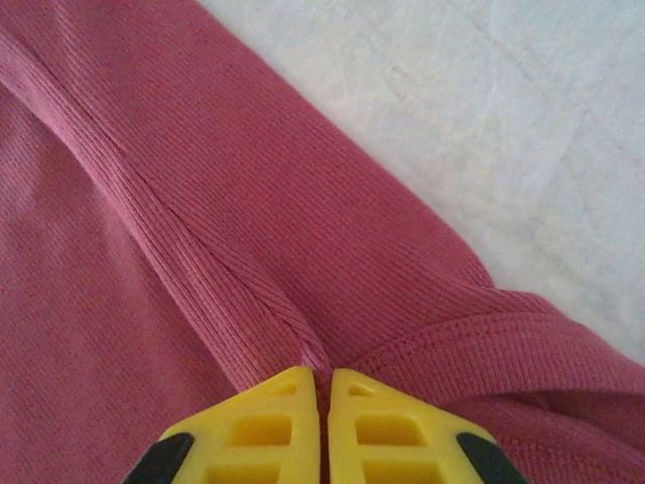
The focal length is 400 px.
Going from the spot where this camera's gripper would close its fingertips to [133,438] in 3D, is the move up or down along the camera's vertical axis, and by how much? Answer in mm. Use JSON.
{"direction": "down", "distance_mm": 22}

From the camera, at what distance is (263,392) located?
0.078m

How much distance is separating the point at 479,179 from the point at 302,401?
0.091 m

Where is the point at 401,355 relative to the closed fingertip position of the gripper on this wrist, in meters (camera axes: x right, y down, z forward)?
(0.021, -0.005, 0.014)

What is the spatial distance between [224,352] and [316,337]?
26 mm

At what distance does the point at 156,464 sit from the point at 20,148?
132mm

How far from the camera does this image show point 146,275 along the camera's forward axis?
0.408 ft

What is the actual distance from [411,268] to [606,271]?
6.1 cm

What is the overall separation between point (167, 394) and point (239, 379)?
27 millimetres

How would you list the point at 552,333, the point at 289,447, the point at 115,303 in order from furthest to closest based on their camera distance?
the point at 115,303
the point at 552,333
the point at 289,447

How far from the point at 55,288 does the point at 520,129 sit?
16.0cm

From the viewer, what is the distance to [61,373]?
0.122m

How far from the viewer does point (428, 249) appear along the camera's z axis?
0.389 feet

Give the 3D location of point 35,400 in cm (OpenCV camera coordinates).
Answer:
(-8.7, 4.9, 12.1)

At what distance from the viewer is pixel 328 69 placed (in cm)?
13.6

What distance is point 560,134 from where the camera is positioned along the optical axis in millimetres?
127

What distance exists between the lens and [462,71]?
132 mm

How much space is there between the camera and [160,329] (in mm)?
121

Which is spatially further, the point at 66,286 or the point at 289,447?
the point at 66,286

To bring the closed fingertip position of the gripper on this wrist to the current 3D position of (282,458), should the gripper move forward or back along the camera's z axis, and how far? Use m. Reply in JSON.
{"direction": "back", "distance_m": 0.035}

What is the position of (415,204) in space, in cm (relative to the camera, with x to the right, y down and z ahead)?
(3.1, -1.2, 12.4)

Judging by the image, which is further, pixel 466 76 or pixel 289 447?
pixel 466 76

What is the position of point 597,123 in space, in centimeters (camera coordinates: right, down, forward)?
(9.0, -3.9, 12.6)

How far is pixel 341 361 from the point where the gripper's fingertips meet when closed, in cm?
1.9

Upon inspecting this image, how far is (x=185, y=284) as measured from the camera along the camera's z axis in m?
0.114

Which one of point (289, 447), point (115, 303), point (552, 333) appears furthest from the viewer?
point (115, 303)
